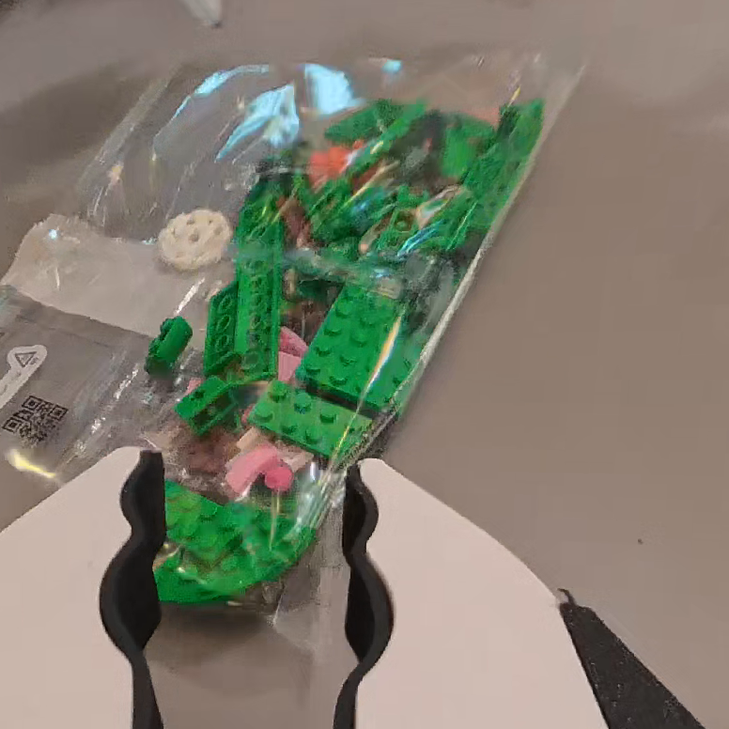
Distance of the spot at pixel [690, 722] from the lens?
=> around 3.0 in
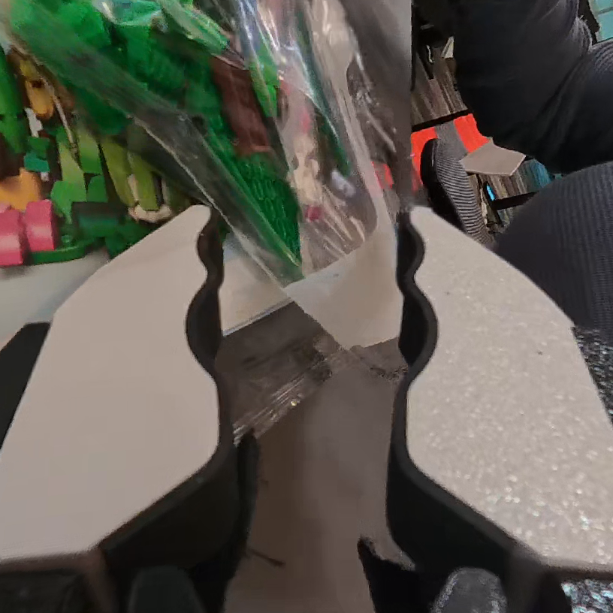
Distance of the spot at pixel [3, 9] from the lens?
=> around 3.7 in
